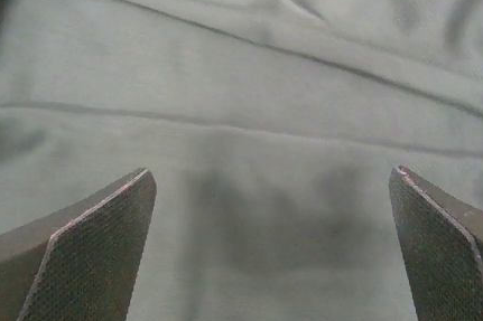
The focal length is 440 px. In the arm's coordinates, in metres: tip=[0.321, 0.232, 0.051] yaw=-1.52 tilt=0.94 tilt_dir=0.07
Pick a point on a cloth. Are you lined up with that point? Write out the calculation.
Cloth: pixel (269, 28)
Going straight down, the gripper lands at: (274, 173)
Gap right in the picture ≈ -0.001 m
Gap up in the picture ≈ 0.061 m
Picture right, in the arm's axes = (cos(yaw), sin(yaw)) = (cos(-1.52), sin(-1.52)) = (0.051, -0.999)
Picture up, in the arm's axes = (-sin(yaw), cos(yaw)) = (0.999, 0.051)
Move = gap right × picture right + gap up × picture up = -0.001 × (0.051, -0.999) + 0.061 × (0.999, 0.051) = (0.061, 0.004) m
New position = tip + move = (0.321, 0.232) + (0.061, 0.004) = (0.382, 0.236) m
Distance to move = √(0.061² + 0.004²) = 0.061 m
Lined up (within 0.02 m)? 0.061 ≥ 0.02, so no
